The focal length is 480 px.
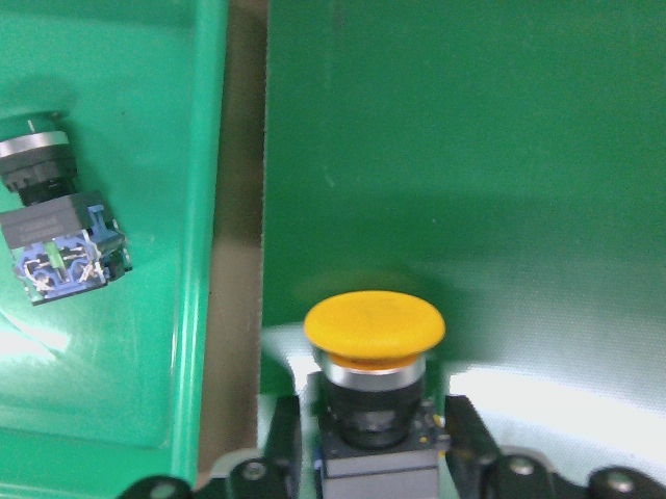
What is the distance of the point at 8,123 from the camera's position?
0.613 feet

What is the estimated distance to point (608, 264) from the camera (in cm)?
15.0

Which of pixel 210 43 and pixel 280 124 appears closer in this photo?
pixel 280 124

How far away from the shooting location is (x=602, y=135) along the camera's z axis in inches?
5.68

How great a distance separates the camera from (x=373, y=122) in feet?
0.483

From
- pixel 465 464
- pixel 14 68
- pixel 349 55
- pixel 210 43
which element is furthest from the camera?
pixel 14 68

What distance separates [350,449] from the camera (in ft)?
0.416

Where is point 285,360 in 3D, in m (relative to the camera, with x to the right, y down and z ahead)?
(-0.016, 0.037, 0.160)

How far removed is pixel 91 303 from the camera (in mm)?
229

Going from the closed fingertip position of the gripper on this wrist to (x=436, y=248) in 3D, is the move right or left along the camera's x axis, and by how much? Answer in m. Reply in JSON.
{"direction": "right", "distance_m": 0.020}

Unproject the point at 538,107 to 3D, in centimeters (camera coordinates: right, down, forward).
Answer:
(6.1, -4.2, 14.4)

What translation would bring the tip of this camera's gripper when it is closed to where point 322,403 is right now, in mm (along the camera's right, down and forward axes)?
(-16, -6, 1)

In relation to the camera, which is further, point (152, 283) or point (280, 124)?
point (152, 283)

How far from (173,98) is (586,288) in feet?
0.586

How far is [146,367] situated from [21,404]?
6.8 cm

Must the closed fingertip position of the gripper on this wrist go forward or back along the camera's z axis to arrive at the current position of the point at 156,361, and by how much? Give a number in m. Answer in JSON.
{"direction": "forward", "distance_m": 0.071}

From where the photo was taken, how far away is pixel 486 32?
0.466 feet

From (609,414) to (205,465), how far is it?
184mm

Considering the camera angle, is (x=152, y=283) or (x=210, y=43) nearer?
(x=210, y=43)

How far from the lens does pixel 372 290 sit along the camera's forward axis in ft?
0.510

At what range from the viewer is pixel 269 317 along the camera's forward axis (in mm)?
158

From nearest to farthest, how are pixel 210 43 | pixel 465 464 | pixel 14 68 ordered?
pixel 465 464 → pixel 210 43 → pixel 14 68

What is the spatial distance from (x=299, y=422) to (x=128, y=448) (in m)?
0.141

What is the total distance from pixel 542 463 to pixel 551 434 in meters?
0.057

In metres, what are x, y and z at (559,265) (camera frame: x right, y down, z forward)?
(0.070, 0.005, 0.151)

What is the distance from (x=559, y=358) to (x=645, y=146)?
0.230 ft

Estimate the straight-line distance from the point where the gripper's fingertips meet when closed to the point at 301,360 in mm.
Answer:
31
